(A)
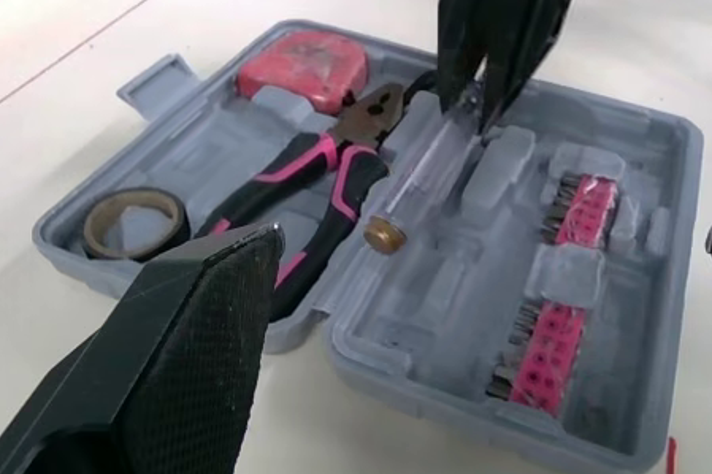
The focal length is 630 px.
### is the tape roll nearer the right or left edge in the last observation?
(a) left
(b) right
(a)

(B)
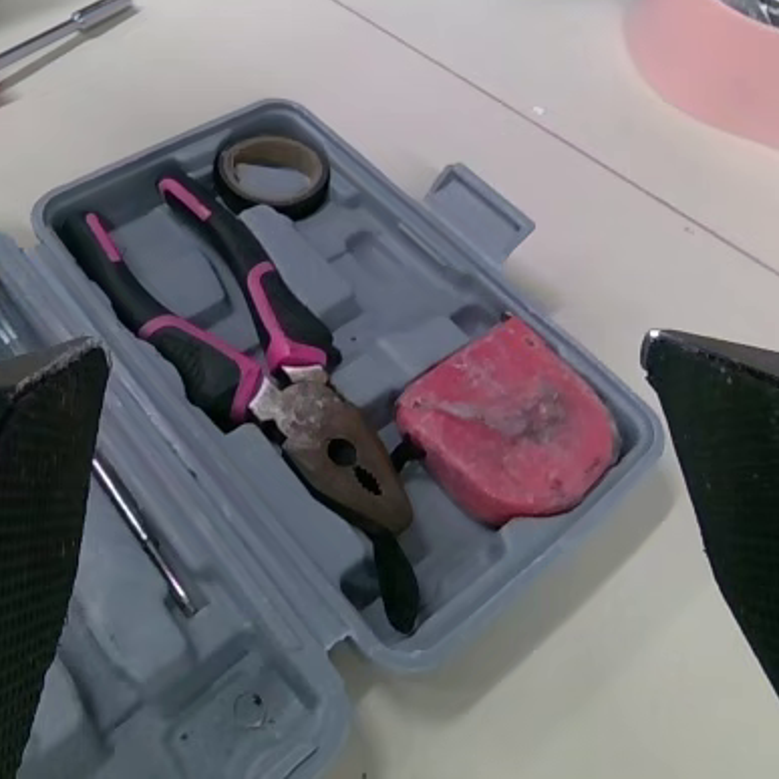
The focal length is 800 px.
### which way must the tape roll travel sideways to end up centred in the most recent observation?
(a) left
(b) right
(b)

